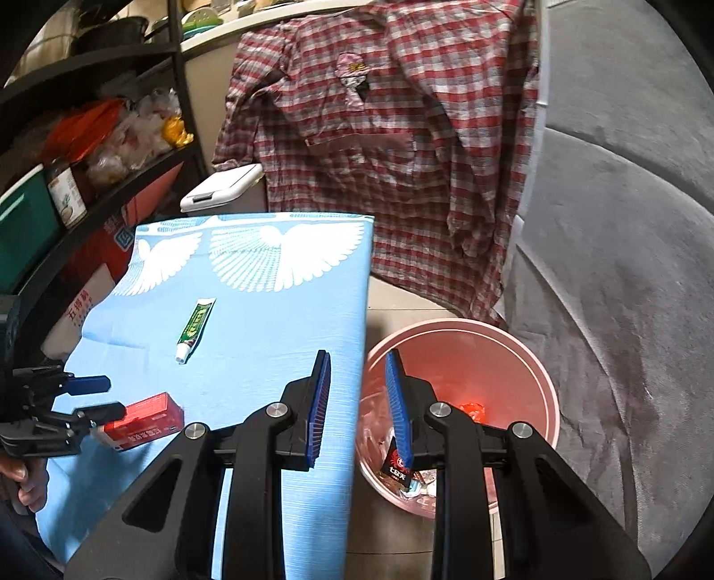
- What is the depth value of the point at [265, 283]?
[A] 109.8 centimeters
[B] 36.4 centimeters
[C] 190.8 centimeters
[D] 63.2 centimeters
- B
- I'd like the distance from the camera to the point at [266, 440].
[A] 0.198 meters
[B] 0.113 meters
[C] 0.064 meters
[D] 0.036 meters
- C
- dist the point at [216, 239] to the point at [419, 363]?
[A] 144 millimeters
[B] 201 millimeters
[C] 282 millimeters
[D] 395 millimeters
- D
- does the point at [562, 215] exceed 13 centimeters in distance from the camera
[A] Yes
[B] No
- A
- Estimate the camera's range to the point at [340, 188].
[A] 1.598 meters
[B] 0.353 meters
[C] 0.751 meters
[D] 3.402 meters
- C
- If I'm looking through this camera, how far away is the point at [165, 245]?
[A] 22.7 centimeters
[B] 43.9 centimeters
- B
